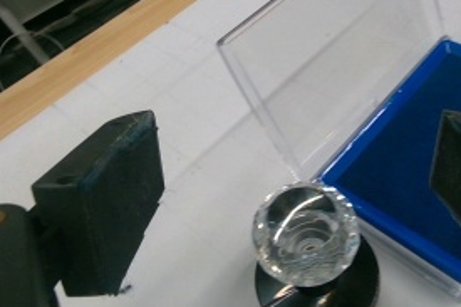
Looking at the picture, what's the actual width of the crystal knob near (305, 232)?
(A) 0.017 m
(B) 0.033 m
Answer: B
Depth estimate for the crystal knob near (305, 232), please.
(A) 0.213 m
(B) 0.114 m
Answer: B
